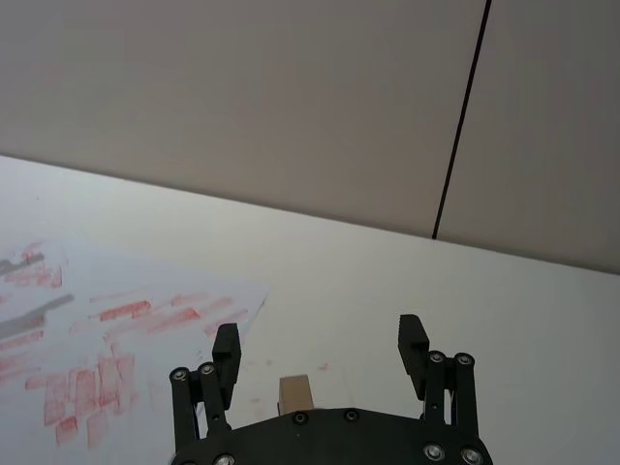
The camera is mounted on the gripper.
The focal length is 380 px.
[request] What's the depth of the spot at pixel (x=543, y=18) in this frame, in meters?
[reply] I'd estimate 0.307 meters.
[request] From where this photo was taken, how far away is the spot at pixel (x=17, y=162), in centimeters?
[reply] Roughly 56.8 centimeters from the viewpoint.
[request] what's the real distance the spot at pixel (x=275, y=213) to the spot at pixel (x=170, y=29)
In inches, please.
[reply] roughly 9.5 inches
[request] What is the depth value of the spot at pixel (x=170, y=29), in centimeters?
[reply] 42.7 centimeters or so.
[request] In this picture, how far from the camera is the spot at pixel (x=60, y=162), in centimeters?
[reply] Estimated at 59.7 centimeters.
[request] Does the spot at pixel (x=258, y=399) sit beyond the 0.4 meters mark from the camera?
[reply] no
